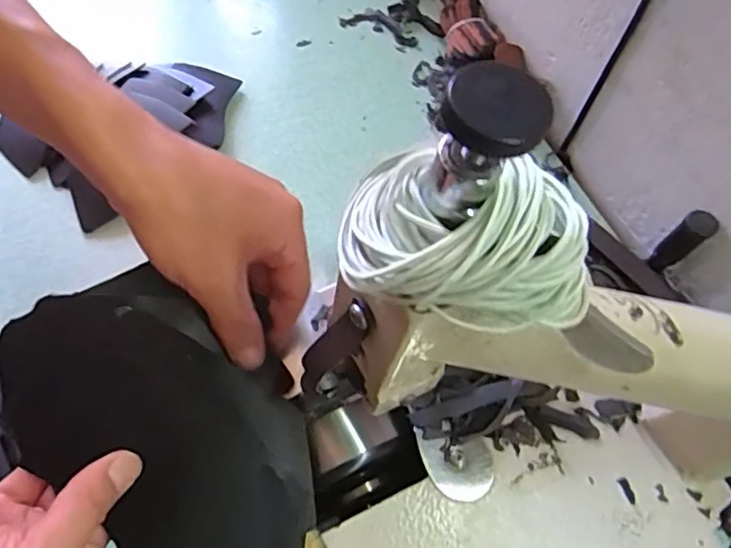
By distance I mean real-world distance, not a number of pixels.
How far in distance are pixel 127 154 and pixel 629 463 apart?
299 millimetres

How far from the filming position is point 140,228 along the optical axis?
257 mm

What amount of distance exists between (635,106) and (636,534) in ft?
1.219

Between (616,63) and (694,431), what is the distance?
0.356 metres

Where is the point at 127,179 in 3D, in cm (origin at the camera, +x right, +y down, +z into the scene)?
(-10.5, -4.2, 25.1)

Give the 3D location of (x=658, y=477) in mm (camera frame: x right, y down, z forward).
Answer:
(154, 108, 323)

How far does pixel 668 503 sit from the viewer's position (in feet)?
1.047

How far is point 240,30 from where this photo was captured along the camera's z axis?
649 millimetres

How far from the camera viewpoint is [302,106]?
61.0 centimetres

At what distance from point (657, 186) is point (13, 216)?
57.5 centimetres

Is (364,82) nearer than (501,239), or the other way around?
(501,239)

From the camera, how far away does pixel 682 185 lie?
52.0cm

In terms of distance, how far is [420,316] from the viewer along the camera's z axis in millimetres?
177

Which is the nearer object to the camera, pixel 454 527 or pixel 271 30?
pixel 454 527

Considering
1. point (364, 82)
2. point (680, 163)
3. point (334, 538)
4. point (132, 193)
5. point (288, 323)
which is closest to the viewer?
point (132, 193)

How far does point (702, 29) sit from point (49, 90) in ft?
1.458

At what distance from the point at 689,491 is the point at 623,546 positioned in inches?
2.05

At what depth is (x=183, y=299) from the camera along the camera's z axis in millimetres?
291

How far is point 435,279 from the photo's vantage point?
0.153 metres

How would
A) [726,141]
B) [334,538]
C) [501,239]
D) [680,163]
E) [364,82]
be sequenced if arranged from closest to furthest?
[501,239] < [334,538] < [726,141] < [680,163] < [364,82]

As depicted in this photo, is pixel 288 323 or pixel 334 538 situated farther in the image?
pixel 288 323

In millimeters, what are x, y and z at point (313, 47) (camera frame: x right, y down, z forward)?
(-58, -254, 651)

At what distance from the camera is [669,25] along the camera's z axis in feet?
1.532
